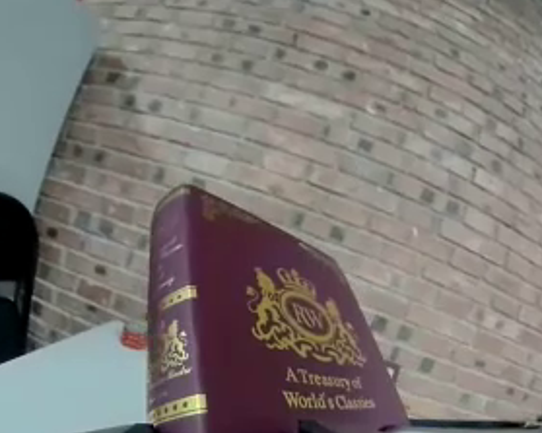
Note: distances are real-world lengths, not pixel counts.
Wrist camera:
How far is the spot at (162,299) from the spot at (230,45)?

about 84.5 centimeters

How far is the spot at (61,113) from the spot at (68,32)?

about 20.5 centimeters

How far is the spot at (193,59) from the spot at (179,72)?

about 5.4 centimeters

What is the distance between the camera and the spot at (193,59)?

about 77.2 centimeters

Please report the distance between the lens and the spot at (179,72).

about 76.5 centimeters

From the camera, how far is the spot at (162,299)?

about 10.9 centimeters

